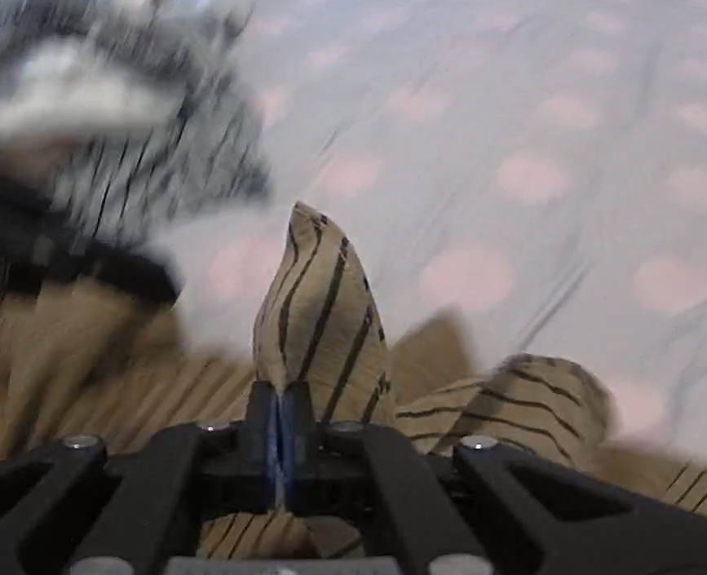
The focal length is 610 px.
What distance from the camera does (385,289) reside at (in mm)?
472

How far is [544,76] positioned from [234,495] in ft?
2.284

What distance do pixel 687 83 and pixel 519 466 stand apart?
744 millimetres

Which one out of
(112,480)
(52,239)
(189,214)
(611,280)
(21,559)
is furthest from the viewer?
(189,214)

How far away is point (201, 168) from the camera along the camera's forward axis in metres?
0.571

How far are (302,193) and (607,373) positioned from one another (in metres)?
0.314

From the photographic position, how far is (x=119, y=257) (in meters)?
0.198

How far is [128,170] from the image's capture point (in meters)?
0.567

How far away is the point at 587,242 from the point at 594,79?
0.965ft

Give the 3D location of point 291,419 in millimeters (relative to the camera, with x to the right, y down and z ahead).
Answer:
(-11, 25, 111)

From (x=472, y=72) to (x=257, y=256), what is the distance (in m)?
0.373

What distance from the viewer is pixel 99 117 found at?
1.770 ft

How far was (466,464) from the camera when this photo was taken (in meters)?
0.088

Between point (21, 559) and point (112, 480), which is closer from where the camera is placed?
point (21, 559)

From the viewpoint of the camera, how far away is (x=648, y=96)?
2.085 ft

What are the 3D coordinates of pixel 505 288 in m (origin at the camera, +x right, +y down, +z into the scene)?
(0.118, 0.001, 0.462)

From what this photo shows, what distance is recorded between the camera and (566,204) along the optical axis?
52.0 centimetres

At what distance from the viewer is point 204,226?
54.1 cm

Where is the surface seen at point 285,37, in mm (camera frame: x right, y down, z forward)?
(-93, -355, 815)

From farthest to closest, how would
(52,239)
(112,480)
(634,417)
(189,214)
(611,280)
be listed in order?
(189,214) > (611,280) > (634,417) > (52,239) > (112,480)

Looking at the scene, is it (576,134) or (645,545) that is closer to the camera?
(645,545)

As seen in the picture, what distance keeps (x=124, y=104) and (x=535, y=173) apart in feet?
1.324

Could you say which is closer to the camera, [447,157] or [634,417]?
[634,417]
